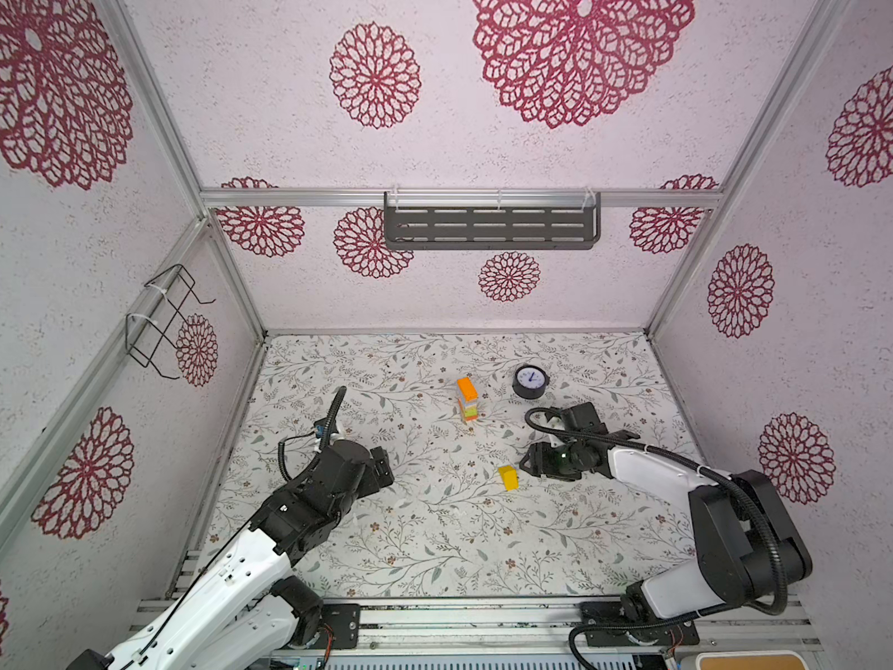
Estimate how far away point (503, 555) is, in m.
0.842
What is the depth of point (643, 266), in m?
1.122
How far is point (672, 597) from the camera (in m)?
0.597
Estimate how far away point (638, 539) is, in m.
0.858
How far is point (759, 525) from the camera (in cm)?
49.1
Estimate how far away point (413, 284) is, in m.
1.164
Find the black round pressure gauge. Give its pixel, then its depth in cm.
(531, 381), 109.3 cm
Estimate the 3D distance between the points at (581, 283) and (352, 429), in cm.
74.3
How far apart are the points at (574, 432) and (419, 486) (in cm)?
36.6
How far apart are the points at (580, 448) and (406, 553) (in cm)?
40.6
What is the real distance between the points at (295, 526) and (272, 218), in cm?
77.2
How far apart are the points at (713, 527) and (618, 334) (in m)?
0.868
